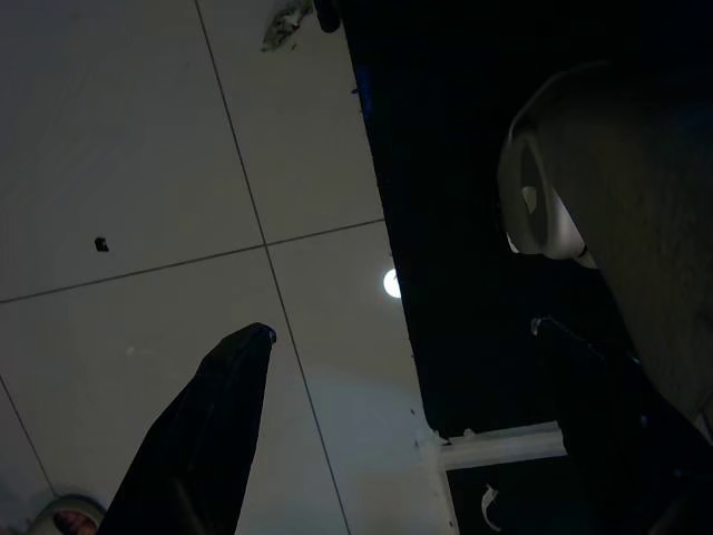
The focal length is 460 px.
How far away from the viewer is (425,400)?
0.62 meters

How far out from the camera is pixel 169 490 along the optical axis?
0.211 feet

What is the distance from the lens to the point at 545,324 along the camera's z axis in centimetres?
10.5

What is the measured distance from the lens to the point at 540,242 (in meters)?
0.28

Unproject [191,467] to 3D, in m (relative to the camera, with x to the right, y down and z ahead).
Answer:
(-0.025, 0.030, 0.067)

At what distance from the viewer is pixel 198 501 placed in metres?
0.07

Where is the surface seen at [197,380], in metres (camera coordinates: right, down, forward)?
(-0.030, 0.021, 0.083)

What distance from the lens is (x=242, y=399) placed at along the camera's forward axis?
8.7 centimetres

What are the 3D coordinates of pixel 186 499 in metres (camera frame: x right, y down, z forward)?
(-0.025, 0.034, 0.065)

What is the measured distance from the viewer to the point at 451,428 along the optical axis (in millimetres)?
627

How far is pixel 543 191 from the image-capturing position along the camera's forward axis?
25.4cm

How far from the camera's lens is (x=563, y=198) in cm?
22.4
